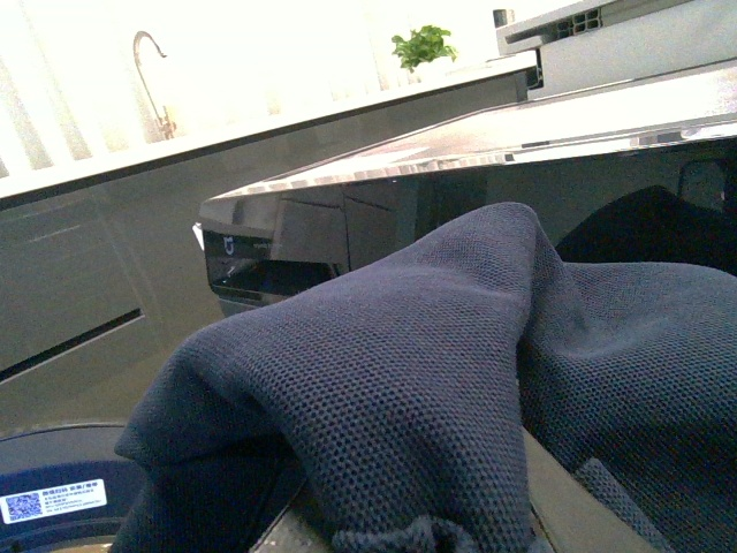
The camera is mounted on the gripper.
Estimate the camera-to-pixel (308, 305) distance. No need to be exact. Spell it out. eight centimetres
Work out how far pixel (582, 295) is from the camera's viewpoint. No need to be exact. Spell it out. twelve centimetres
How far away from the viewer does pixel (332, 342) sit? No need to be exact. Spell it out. seven centimetres
